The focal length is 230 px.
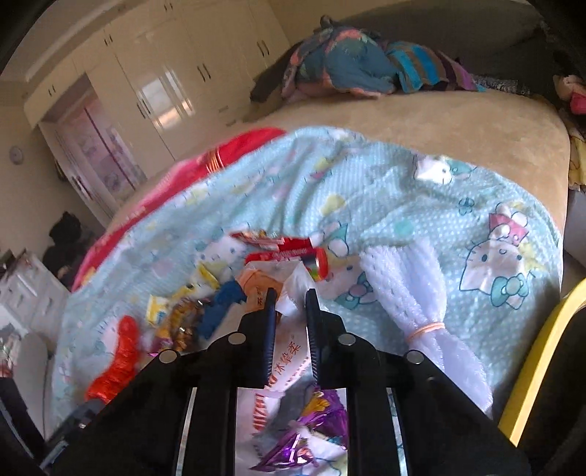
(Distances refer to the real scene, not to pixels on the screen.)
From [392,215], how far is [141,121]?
2760 millimetres

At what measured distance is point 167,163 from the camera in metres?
2.259

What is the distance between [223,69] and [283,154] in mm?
2499

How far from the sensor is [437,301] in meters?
0.124

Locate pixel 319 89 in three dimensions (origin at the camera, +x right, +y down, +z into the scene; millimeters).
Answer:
(160, -859, 1065)

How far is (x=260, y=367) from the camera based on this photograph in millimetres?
71

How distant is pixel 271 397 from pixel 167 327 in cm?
14.9

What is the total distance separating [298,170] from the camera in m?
0.373

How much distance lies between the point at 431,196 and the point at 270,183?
0.876 feet

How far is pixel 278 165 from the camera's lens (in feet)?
1.457

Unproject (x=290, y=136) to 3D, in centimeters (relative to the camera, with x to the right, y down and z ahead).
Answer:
(-0.2, -24.6, 49.3)

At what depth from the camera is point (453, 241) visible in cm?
16.9

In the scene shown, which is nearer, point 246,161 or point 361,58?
point 246,161

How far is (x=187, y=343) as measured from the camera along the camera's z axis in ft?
0.605

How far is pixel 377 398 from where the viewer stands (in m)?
0.050

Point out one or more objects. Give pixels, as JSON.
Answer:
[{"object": "white net sleeve", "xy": [414, 293]}, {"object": "orange rubber band", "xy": [426, 327]}, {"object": "red tube", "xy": [293, 256]}, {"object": "red bag", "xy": [117, 362]}]

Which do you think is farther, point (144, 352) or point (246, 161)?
point (246, 161)

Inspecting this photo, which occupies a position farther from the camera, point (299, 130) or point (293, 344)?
point (299, 130)
